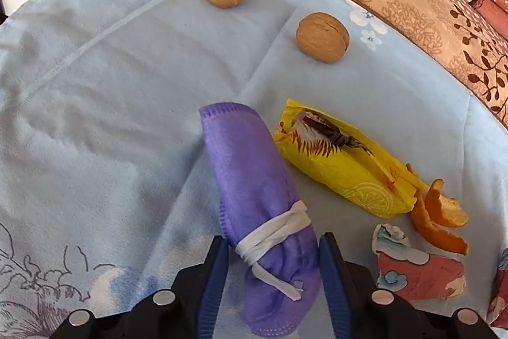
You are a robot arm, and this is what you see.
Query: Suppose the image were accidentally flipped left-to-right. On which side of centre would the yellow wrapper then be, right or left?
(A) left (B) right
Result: A
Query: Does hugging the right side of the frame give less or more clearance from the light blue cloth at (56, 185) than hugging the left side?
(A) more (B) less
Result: A
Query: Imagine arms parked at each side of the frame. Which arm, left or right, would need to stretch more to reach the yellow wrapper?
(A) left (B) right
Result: A
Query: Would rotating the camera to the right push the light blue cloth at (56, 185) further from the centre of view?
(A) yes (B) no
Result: A
